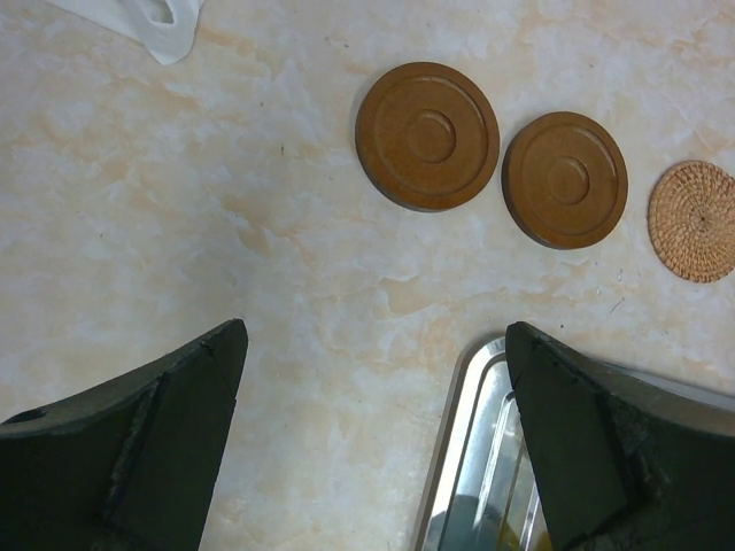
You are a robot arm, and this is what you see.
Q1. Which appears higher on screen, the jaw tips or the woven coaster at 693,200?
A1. the woven coaster at 693,200

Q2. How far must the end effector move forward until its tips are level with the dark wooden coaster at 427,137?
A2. 20.9cm

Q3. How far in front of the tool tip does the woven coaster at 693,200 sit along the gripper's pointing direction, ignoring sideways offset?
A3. 22.2cm

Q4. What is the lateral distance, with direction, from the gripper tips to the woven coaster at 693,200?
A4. right: 27.6cm

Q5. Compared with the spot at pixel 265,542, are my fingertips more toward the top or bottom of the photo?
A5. top

